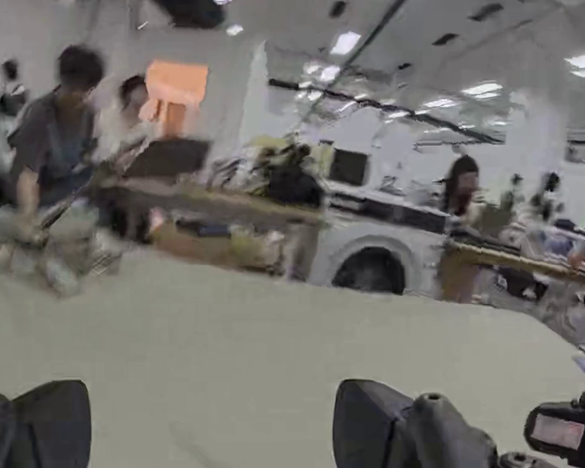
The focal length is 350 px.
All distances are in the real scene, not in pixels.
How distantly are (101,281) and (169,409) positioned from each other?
43.0 centimetres

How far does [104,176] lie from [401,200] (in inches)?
50.24

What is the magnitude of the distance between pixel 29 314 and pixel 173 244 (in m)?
1.166

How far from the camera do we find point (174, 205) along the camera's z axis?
1.436 metres

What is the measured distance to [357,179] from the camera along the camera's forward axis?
7.637 meters

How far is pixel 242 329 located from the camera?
0.700m

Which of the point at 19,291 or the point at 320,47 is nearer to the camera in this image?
the point at 19,291

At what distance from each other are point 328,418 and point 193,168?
1424mm

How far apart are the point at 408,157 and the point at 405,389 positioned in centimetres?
815.0

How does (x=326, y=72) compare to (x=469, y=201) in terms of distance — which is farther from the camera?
(x=326, y=72)

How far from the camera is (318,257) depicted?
1.481 meters

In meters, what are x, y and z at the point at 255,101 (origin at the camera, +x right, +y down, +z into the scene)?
(-0.658, -2.636, 6.594)

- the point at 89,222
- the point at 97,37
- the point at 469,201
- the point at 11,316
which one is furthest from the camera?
the point at 97,37

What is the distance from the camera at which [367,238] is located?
1.471 m

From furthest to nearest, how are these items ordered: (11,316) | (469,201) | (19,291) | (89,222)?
(469,201), (89,222), (19,291), (11,316)

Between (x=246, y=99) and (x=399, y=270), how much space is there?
5.246 m

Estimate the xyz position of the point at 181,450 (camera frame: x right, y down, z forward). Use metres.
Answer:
(-0.118, 0.261, 0.350)

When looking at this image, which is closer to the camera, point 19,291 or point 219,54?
point 19,291

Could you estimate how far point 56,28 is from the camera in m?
4.008

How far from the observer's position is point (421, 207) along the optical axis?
1483mm

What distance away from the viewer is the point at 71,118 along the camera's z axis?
4.358 ft

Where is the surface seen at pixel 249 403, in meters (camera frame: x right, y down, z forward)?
(-0.054, 0.251, 0.476)

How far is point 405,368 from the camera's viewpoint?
693 millimetres
